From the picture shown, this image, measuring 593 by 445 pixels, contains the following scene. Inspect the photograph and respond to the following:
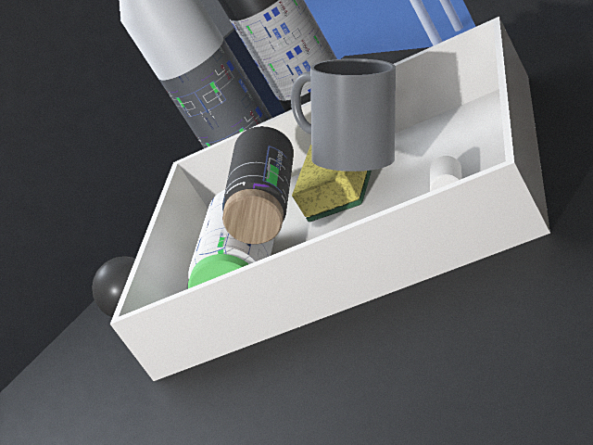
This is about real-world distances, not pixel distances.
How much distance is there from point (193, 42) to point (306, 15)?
0.157 metres

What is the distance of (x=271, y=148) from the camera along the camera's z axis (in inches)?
44.09

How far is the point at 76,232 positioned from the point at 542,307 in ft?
3.084

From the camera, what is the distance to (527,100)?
1.137 meters

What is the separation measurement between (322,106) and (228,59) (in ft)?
0.780

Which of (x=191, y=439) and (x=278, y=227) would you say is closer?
(x=191, y=439)

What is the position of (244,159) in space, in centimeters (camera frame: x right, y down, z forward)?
(-5.0, -6.0, 110.6)

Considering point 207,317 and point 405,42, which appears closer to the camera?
point 207,317

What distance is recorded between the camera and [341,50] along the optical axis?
12.889 feet

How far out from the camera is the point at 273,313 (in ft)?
3.404

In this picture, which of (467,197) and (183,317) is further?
(183,317)

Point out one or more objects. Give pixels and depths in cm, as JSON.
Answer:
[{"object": "mug", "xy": [349, 113], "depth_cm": 109.4}, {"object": "cylinder", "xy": [444, 171], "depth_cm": 106.8}]

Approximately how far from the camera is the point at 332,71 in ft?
3.792

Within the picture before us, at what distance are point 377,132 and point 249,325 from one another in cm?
22.5

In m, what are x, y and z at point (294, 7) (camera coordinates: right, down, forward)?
(-0.003, -0.250, 1.340)

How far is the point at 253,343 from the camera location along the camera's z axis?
1.059 metres

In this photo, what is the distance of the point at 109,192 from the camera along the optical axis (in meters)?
1.706

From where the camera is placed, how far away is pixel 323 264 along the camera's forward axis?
39.46 inches
